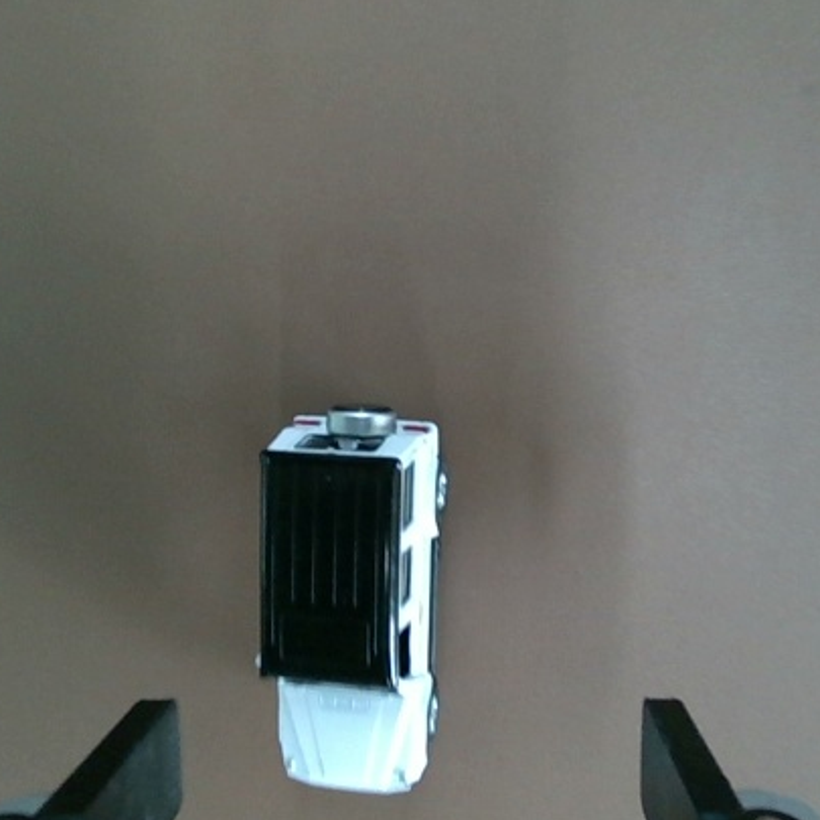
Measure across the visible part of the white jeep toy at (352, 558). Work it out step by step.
Actual span ~ 12.6 cm
Edges: (350, 788), (354, 405)
Span in pixels = sqrt((354 - 350)**2 + (788 - 405)**2) = 383 px
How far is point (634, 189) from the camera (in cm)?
25.3
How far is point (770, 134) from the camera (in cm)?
24.5
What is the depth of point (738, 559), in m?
0.260
